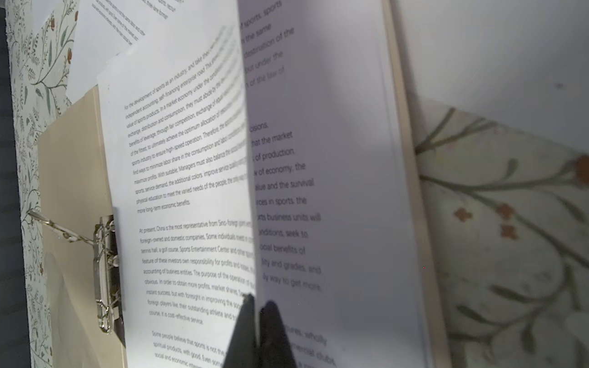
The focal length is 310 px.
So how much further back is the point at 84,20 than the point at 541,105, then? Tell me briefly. 171 mm farther.
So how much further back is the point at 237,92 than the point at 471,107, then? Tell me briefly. 50 mm farther.
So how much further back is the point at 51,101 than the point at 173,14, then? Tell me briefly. 172 mm farther.
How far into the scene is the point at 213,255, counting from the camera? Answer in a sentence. I'd estimate 164 mm.
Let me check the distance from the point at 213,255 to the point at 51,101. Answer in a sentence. My estimate is 336 mm.
